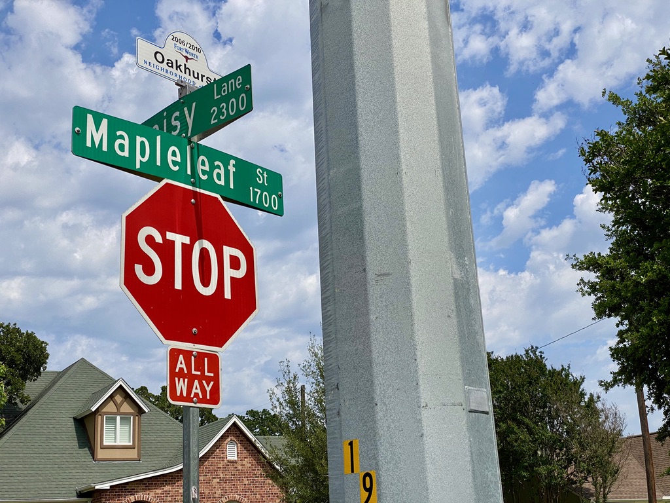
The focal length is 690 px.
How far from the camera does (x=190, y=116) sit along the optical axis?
497 cm

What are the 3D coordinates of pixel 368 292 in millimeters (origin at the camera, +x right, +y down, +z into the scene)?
(95, 116, 1952)

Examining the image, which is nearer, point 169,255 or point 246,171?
point 169,255

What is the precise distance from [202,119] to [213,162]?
0.66m

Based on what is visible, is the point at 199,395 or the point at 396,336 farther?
the point at 199,395

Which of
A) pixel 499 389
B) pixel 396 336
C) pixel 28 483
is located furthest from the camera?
pixel 499 389

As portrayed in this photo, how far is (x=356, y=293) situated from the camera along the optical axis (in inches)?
77.7

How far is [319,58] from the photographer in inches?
91.6

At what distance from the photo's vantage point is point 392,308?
192 cm

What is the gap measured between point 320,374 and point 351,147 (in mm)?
21207

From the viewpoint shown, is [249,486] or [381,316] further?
[249,486]

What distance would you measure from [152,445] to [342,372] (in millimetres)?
27593

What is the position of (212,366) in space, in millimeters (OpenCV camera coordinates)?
(-633, 592, 3562)

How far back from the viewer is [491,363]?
1510 inches

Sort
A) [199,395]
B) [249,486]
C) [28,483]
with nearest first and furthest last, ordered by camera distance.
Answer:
1. [199,395]
2. [28,483]
3. [249,486]

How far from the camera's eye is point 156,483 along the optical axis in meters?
25.7

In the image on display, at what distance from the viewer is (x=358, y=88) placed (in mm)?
2150

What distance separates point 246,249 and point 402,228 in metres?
2.18

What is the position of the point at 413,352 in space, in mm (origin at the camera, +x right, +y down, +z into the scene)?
(212, 275, 1875)

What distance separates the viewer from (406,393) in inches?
72.9

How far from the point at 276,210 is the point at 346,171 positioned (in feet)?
9.22

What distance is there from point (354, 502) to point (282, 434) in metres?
22.8

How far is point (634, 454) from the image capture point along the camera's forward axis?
148 feet
